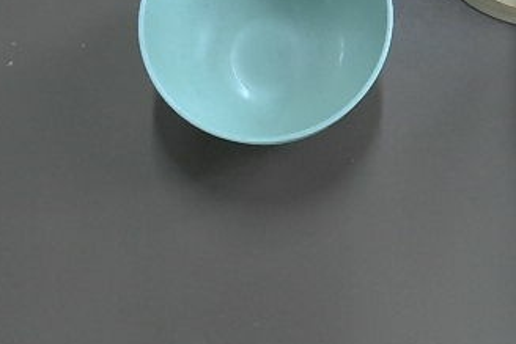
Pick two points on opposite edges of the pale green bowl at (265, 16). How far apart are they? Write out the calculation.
True size ≈ 13.3 cm
Edges: (139, 22), (392, 22)
Size in the image = 392 − 139 = 253 px
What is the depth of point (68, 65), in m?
0.446
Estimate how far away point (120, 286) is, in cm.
42.2
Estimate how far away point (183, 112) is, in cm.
37.7
